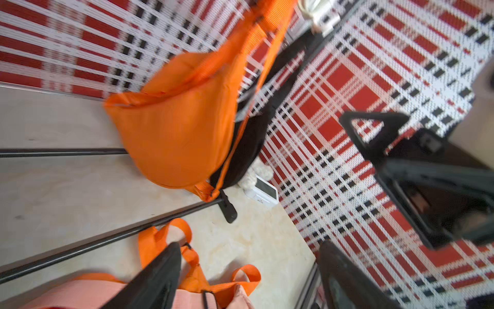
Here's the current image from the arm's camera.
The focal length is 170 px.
how far do I still have to push forward to be even with the orange bag located at (x=182, y=128)
(in centimetres) Number only.
22.1
How far do I need to slide sideways to line up with the orange bag located at (x=182, y=128), in centimetres?
11.6 to the left
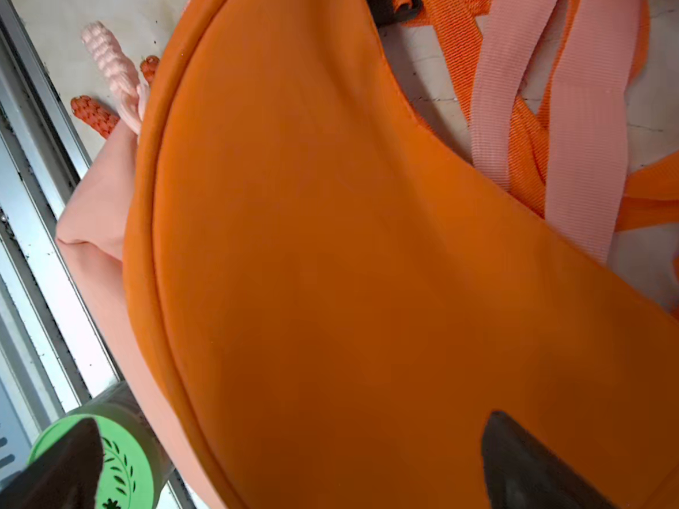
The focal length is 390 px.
how far do I still have to push forward to be even with the rail located at (x=38, y=255)
(in centimetres) Number only.
15.1
How far do I need to slide sideways to line up with the rail located at (x=38, y=255), in centimetres?
15.9 to the left
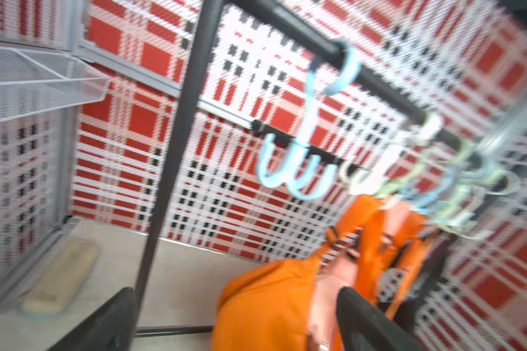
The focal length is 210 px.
how far do I still have to push forward to be even with the blue hook located at (x=309, y=127)
(in centimetres) Number only.
12.2
How far do I need to slide sideways to line up with the blue hook located at (x=309, y=127), in centimetres?
6.6 to the right
